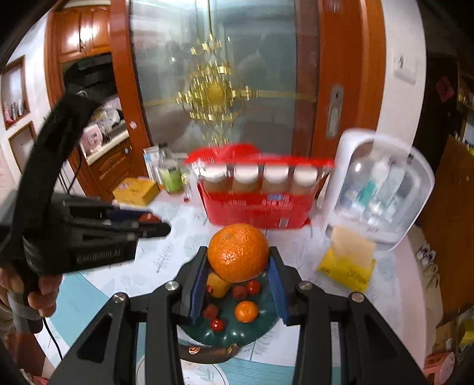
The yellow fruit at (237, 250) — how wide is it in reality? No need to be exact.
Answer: ~0.04 meters
